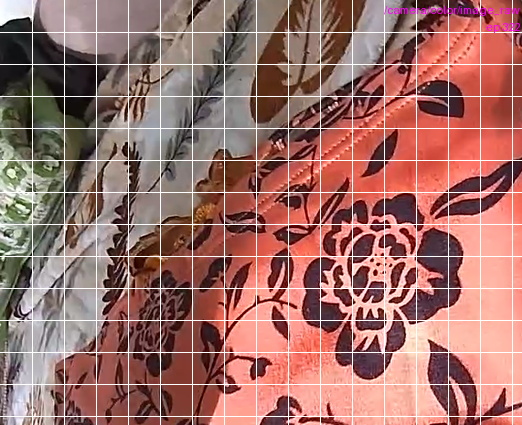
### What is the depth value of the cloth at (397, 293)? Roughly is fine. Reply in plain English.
About 171 mm.

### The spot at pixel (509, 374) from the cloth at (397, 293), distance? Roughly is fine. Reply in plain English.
Roughly 57 mm.

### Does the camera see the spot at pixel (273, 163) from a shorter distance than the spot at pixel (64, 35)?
Yes

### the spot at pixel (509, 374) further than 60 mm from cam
Yes

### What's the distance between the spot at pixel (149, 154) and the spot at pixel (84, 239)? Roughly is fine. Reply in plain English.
143 mm or so.

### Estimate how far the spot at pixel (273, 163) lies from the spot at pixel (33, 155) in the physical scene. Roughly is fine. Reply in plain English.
Approximately 476 mm.

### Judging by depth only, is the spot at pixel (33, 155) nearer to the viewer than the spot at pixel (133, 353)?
No

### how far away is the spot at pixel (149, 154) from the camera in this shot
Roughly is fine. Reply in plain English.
Approximately 501 mm.

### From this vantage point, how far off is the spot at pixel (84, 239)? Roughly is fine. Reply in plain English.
548 mm, roughly.

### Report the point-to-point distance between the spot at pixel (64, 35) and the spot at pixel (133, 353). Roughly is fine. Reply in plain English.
Straight line: 524 mm.

